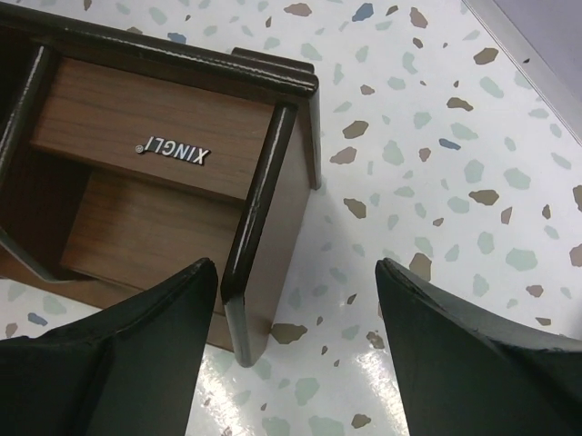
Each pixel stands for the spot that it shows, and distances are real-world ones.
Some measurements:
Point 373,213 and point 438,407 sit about 18 cm from each other.
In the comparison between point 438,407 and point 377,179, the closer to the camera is point 438,407.
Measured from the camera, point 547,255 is 25 cm away.
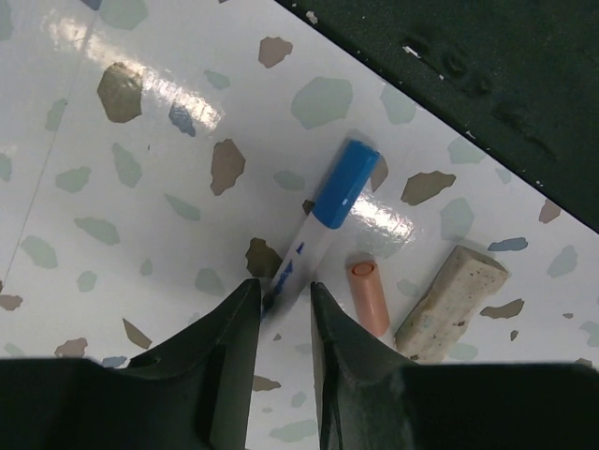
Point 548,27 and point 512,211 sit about 6 cm from each other.
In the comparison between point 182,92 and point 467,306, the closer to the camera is point 182,92.
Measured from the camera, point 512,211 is 14 cm away.
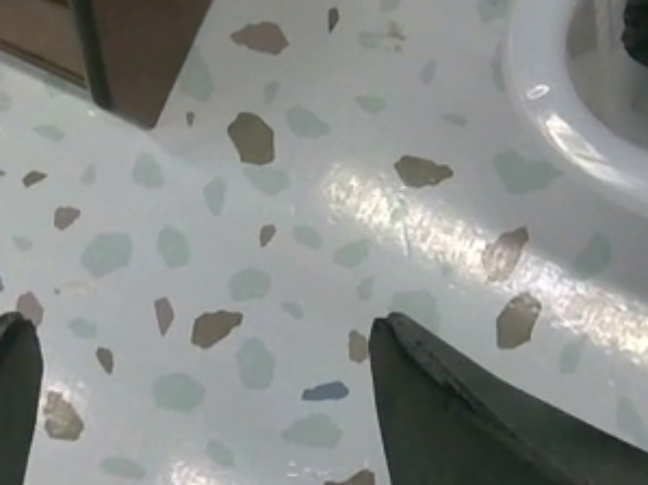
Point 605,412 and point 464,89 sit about 12 cm from each other.
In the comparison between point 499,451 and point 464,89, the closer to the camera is point 499,451.
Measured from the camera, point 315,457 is 31 cm away.
